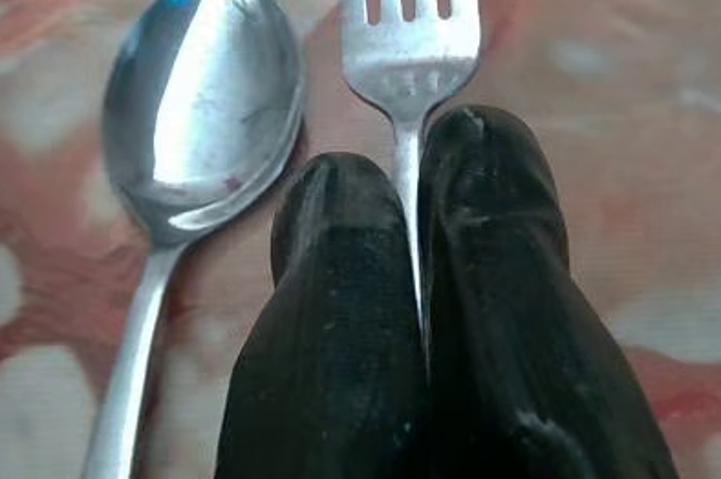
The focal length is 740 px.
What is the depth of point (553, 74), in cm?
16.6
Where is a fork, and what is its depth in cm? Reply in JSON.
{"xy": [405, 64], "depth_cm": 12.3}
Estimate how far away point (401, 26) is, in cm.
12.7
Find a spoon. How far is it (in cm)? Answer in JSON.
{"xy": [205, 92], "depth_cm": 13.7}
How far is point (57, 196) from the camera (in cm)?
14.5
